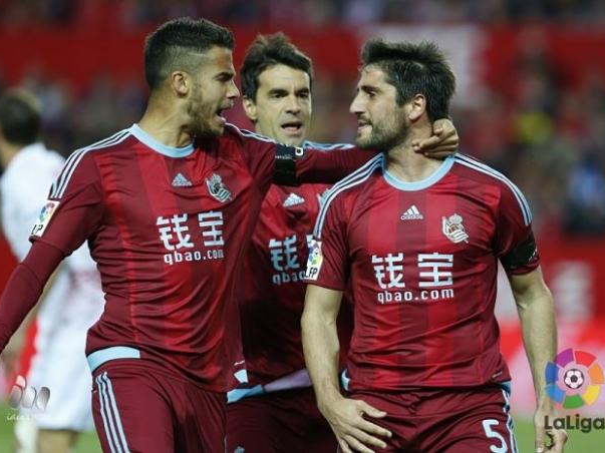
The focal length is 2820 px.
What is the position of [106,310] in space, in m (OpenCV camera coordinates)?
(-0.87, 0.37, 12.55)

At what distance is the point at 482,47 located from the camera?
3731cm

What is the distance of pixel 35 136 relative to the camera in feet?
60.2

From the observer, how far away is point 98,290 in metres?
17.6

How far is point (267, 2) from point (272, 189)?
24450 mm

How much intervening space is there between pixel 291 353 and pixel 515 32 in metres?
23.2

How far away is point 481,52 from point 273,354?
2298 cm

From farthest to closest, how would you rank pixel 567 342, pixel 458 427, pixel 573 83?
pixel 573 83, pixel 567 342, pixel 458 427

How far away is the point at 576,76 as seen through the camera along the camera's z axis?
37656mm

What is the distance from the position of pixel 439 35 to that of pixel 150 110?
2459cm

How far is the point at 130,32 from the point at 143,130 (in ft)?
84.0

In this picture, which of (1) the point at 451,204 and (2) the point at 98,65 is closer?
(1) the point at 451,204

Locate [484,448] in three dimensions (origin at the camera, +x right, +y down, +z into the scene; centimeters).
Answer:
(76, 93, 1177)

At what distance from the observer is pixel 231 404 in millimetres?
14656

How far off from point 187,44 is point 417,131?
3.71ft

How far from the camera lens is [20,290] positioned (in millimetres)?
12016

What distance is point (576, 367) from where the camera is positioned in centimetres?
1369

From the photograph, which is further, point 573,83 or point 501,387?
point 573,83

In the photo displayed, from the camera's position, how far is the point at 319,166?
14.1 metres

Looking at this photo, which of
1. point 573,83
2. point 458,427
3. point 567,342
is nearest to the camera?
point 458,427

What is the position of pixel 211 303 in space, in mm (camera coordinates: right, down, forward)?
(-405, 341, 12539)

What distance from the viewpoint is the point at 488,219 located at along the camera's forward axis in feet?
40.6

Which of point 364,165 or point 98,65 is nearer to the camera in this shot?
point 364,165
